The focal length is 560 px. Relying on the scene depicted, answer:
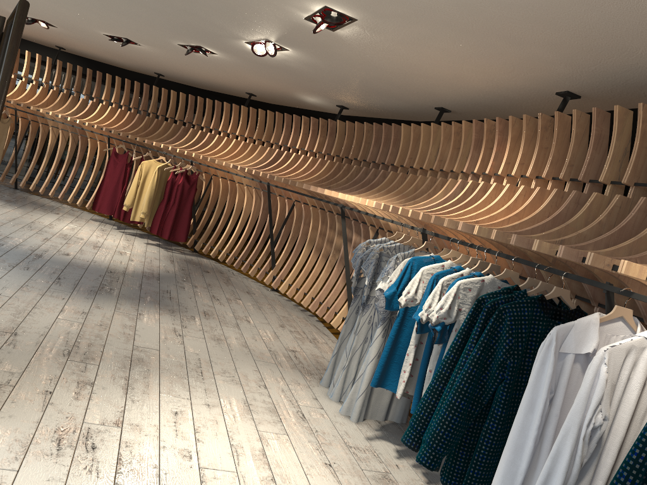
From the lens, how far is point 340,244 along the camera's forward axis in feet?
23.4

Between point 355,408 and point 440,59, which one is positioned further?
point 440,59

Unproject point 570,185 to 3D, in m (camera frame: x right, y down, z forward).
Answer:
(1.70, -0.33, 3.86)

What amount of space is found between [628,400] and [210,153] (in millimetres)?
7657

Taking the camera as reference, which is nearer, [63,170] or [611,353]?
[611,353]

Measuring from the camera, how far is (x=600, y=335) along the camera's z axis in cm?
236

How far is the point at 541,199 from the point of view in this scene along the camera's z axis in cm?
402

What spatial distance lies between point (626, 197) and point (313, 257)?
4.59 meters

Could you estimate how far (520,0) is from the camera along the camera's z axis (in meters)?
3.03

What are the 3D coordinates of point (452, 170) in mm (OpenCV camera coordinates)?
(1241, -596, 5382)

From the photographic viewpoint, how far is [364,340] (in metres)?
4.25

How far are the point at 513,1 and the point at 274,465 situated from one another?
112 inches

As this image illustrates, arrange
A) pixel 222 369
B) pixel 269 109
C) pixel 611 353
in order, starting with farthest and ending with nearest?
pixel 269 109 → pixel 222 369 → pixel 611 353

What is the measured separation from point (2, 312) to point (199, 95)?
28.3 ft

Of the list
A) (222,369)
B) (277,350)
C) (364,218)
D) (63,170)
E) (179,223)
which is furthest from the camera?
(63,170)

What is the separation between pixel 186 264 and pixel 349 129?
2970mm

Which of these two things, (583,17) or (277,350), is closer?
(583,17)

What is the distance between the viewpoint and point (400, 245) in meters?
4.21

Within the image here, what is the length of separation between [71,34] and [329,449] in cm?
788

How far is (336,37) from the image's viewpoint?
4.71m

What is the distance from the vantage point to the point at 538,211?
3812 mm

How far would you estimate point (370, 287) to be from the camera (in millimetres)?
4157

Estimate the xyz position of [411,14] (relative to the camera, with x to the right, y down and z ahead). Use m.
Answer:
(0.58, -1.44, 3.71)
